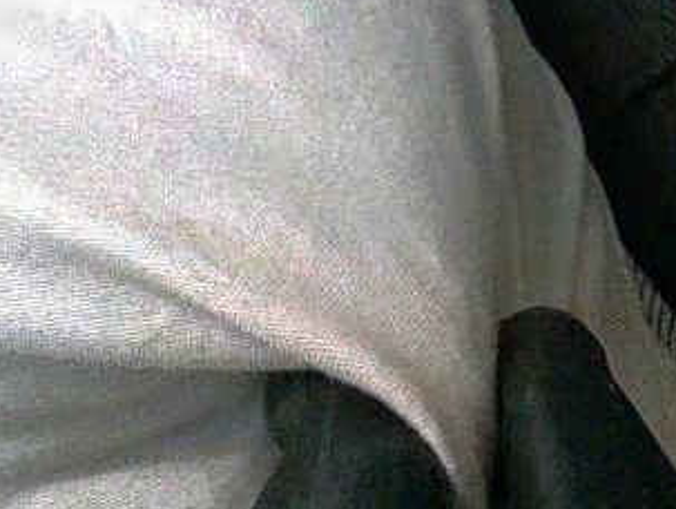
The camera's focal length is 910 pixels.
Taking 14 centimeters as the threshold, is the spot at pixel 262,304 beyond it from the camera? Reply YES or NO.

NO

Under 4 centimeters from the camera, the spot at pixel 161,184? Reply YES or NO.

NO

Give the range difference of the spot at pixel 561,262 relative to the spot at pixel 34,380. Report lengths in cm.

7.0 centimeters

What's the depth of the spot at pixel 52,43 in this frame? Report lengths in cm.

8.8 centimeters

If I drew a straight line from the spot at pixel 161,184 to the spot at pixel 262,304, how long would it be? Report lengths in cm.

1.4 centimeters

Determine the distance from the spot at pixel 21,5 to the spot at pixel 34,380. Report lengths in cm.

3.7 centimeters

Could you tell me how far apart the spot at pixel 561,262 and the spot at pixel 52,43 really are? Report lengths in cm.

9.2 centimeters

